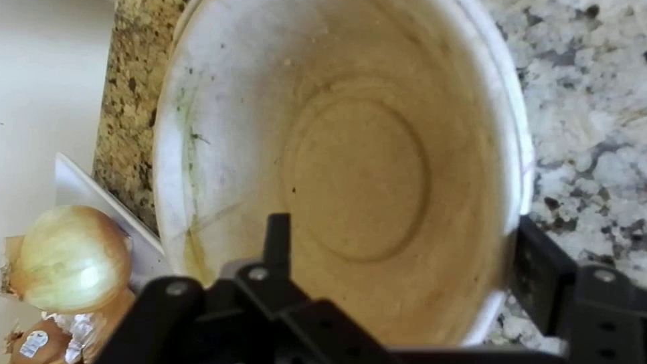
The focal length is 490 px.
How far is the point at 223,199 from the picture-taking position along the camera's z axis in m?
0.287

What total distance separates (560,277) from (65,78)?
1.233 meters

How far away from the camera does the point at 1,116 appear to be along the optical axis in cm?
92.1

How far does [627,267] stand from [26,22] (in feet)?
4.946

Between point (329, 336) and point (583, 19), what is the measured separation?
180 mm

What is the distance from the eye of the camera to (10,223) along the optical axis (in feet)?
2.341

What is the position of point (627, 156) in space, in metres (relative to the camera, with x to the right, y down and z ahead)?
(0.123, -0.010, 0.203)

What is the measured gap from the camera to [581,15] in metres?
0.203

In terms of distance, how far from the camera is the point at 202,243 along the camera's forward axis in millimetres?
282

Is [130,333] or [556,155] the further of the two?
[556,155]

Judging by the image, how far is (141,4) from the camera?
369 millimetres

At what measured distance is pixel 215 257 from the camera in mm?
281

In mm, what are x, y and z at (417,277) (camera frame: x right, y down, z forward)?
(45, 46, 234)

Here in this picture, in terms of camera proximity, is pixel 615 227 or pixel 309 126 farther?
pixel 309 126

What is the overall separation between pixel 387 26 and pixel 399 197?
0.081 m

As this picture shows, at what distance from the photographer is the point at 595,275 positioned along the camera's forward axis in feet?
0.397

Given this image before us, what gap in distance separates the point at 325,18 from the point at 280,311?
0.166 meters

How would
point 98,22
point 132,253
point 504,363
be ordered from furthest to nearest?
point 98,22 > point 132,253 > point 504,363

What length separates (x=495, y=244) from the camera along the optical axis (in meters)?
0.157

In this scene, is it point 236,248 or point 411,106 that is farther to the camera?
point 236,248

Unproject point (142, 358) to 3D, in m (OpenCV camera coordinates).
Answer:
(-0.033, 0.032, 0.088)

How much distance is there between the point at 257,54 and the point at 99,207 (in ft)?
0.782

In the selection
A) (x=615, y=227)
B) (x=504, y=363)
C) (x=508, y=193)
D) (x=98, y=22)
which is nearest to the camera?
(x=504, y=363)
